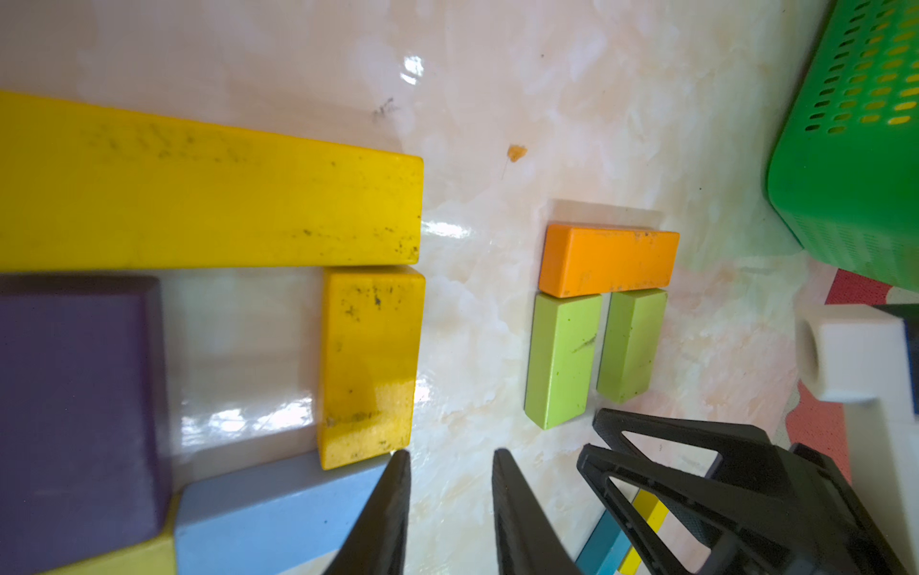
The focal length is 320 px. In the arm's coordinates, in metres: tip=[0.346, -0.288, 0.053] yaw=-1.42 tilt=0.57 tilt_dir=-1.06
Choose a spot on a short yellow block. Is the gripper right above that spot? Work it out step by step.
Short yellow block: pixel (369, 369)
Spot straight below the gripper: (422, 418)
Error right in the image ≈ -0.018 m
Error up in the image ≈ 0.023 m
Image right, in the arm's axes = (cos(yaw), sin(yaw)) = (cos(-1.42), sin(-1.42)) = (0.150, -0.989)
Image up, in the arm's axes = (-sin(yaw), cos(yaw)) = (0.989, 0.150)
Move = error right × image right + error up × image up = -0.018 × (0.150, -0.989) + 0.023 × (0.989, 0.150) = (0.020, 0.021) m
New position = tip + move = (0.346, -0.288) + (0.020, 0.021) = (0.366, -0.267) m
Length of the move = √(0.020² + 0.021²) = 0.029 m
Lined up (within 0.02 m)? 0.029 ≥ 0.02, so no
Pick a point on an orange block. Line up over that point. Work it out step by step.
Orange block: pixel (607, 258)
Spot straight below the gripper: (422, 418)
Error right in the image ≈ 0.093 m
Error up in the image ≈ 0.044 m
Image right, in the arm's axes = (cos(yaw), sin(yaw)) = (cos(-1.42), sin(-1.42)) = (0.150, -0.989)
Image up, in the arm's axes = (-sin(yaw), cos(yaw)) = (0.989, 0.150)
Move = error right × image right + error up × image up = 0.093 × (0.150, -0.989) + 0.044 × (0.989, 0.150) = (0.057, -0.085) m
New position = tip + move = (0.346, -0.288) + (0.057, -0.085) = (0.403, -0.373) m
Length of the move = √(0.057² + (-0.085)²) = 0.102 m
Lined up before the move (within 0.02 m)? 0.102 ≥ 0.02, so no
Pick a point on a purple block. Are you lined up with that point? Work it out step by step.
Purple block: pixel (75, 388)
Spot straight below the gripper: (422, 418)
Error right in the image ≈ -0.077 m
Error up in the image ≈ 0.037 m
Image right, in the arm's axes = (cos(yaw), sin(yaw)) = (cos(-1.42), sin(-1.42)) = (0.150, -0.989)
Image up, in the arm's axes = (-sin(yaw), cos(yaw)) = (0.989, 0.150)
Move = error right × image right + error up × image up = -0.077 × (0.150, -0.989) + 0.037 × (0.989, 0.150) = (0.025, 0.082) m
New position = tip + move = (0.346, -0.288) + (0.025, 0.082) = (0.371, -0.206) m
Length of the move = √(0.025² + 0.082²) = 0.086 m
Lined up (within 0.02 m)? 0.086 ≥ 0.02, so no
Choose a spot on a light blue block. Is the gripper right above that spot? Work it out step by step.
Light blue block: pixel (268, 512)
Spot straight below the gripper: (422, 418)
Error right in the image ≈ -0.049 m
Error up in the image ≈ -0.012 m
Image right, in the arm's axes = (cos(yaw), sin(yaw)) = (cos(-1.42), sin(-1.42)) = (0.150, -0.989)
Image up, in the arm's axes = (-sin(yaw), cos(yaw)) = (0.989, 0.150)
Move = error right × image right + error up × image up = -0.049 × (0.150, -0.989) + (-0.012) × (0.989, 0.150) = (-0.019, 0.047) m
New position = tip + move = (0.346, -0.288) + (-0.019, 0.047) = (0.327, -0.241) m
Length of the move = √((-0.019)² + 0.047²) = 0.051 m
Lined up (within 0.02 m)? 0.051 ≥ 0.02, so no
